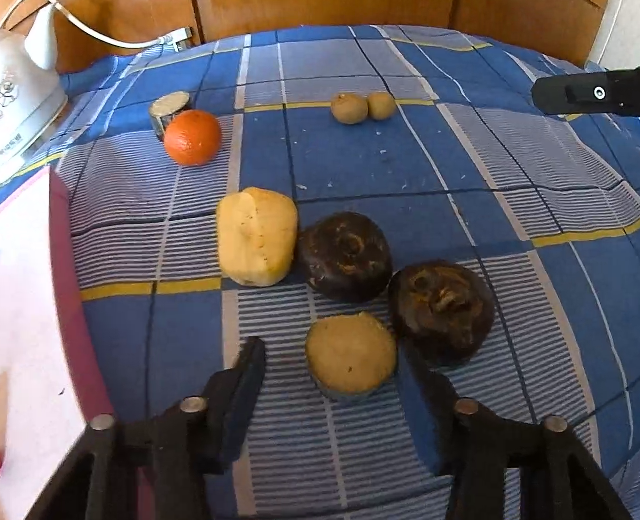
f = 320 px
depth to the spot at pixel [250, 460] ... 11 cm
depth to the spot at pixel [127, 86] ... 27 cm
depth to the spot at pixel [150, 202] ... 18 cm
